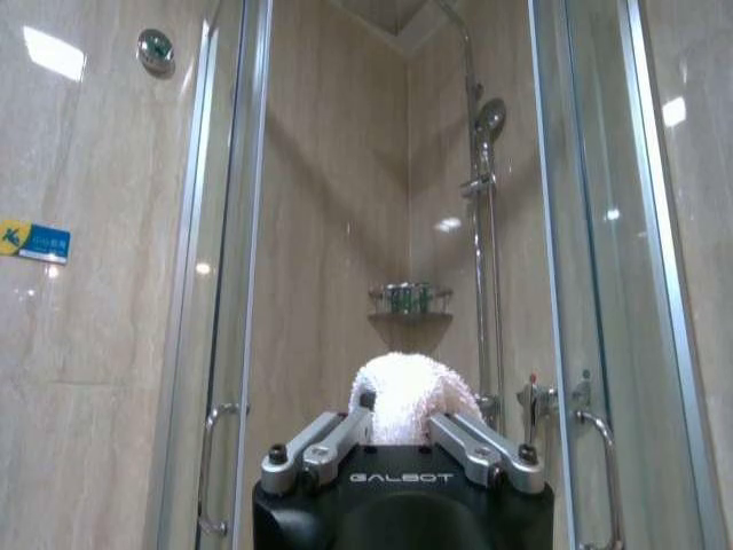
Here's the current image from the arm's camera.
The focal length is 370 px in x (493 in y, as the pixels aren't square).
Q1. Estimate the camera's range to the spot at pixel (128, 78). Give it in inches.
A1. 40.6 inches

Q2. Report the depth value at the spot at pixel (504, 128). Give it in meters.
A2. 1.280 meters

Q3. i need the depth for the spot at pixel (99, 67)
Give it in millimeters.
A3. 992 millimeters

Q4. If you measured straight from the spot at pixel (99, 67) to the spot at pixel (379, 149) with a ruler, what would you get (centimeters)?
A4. 97.2 centimeters

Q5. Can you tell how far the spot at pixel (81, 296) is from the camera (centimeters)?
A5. 91.7 centimeters

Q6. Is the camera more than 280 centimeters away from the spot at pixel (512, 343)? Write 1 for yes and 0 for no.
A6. 0

